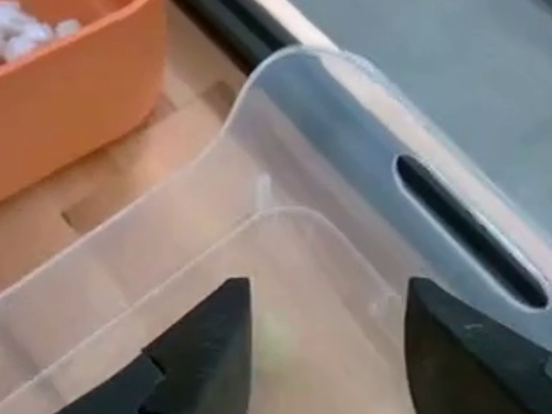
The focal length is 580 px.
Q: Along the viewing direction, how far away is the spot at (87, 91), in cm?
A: 18.6
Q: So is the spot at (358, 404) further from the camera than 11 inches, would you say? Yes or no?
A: No
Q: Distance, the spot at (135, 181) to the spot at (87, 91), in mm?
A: 52
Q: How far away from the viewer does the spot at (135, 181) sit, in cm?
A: 23.0
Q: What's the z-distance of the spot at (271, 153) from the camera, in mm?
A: 234
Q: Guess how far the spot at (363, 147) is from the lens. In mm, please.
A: 181
